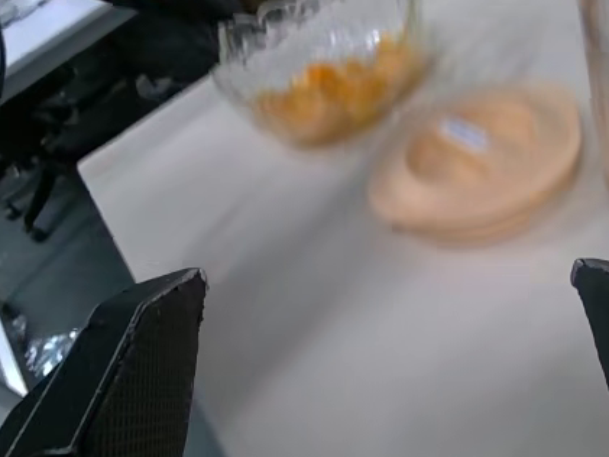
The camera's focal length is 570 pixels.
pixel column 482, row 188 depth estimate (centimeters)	32.1
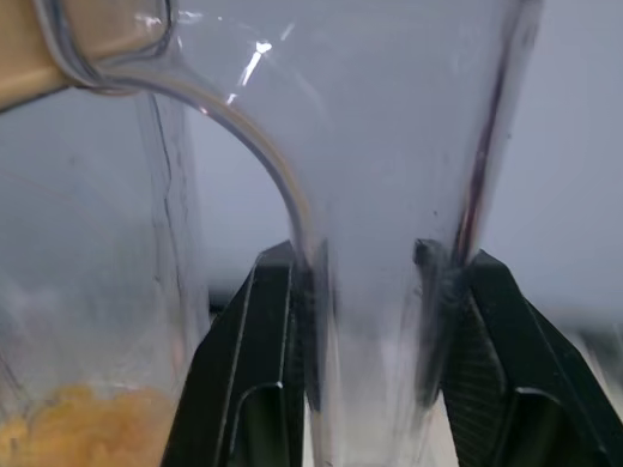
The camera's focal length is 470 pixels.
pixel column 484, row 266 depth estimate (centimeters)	7.7
